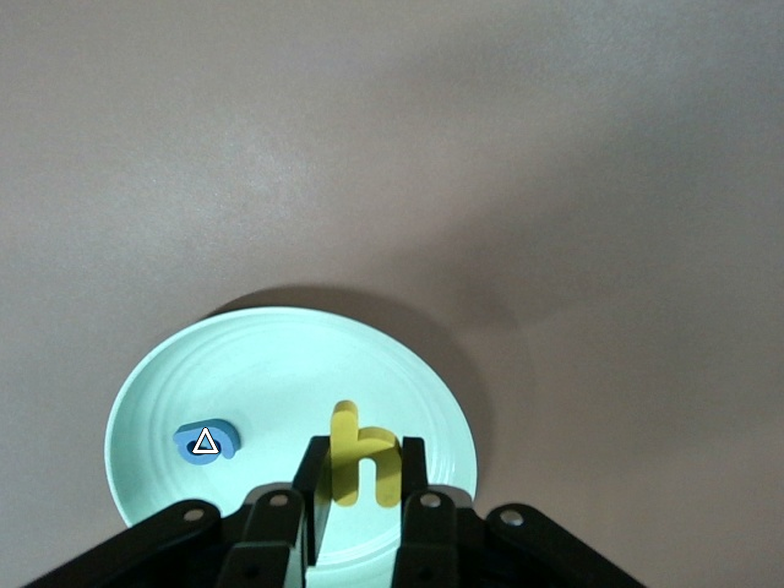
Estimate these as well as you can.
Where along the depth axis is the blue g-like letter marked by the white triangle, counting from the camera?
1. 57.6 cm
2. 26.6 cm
2. 26.6 cm
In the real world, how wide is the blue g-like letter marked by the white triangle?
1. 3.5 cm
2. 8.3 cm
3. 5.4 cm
1. 3.5 cm
